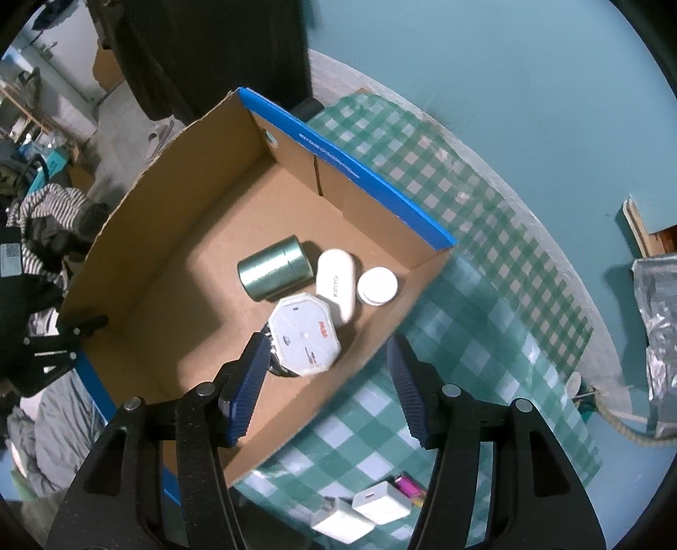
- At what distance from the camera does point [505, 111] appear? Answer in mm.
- Approx. 401 millimeters.
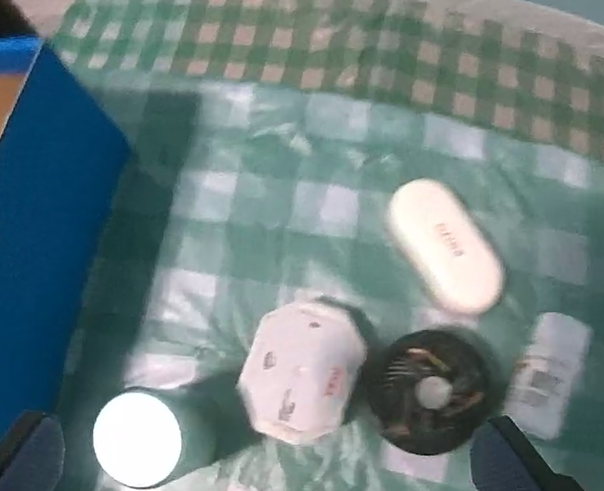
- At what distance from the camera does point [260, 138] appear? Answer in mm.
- Approx. 288 millimeters.
